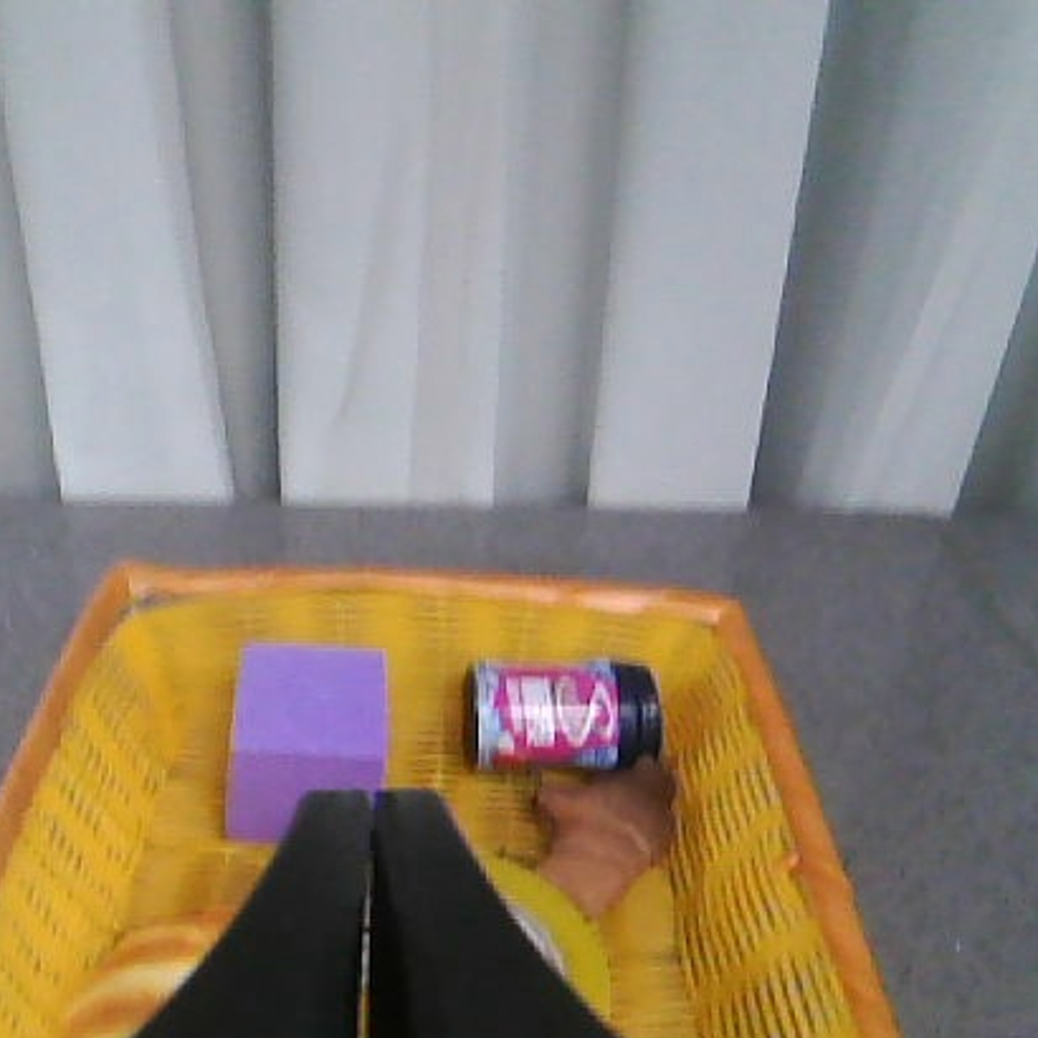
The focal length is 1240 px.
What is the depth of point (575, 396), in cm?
71.7
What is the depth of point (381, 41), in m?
0.571
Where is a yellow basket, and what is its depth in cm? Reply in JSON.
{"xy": [100, 846], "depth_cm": 47.6}
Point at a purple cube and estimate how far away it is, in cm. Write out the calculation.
Location: (312, 702)
Opposite edges: (231, 739), (385, 750)
Span in the image = sqrt((385 - 231)^2 + (750 - 739)^2) = 154 px
Physical span: about 5.9 cm
Distance from the camera = focal length * physical span / span in the image = 1240 * 5.9 / 154 = 47.5 cm
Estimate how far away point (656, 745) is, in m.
0.517
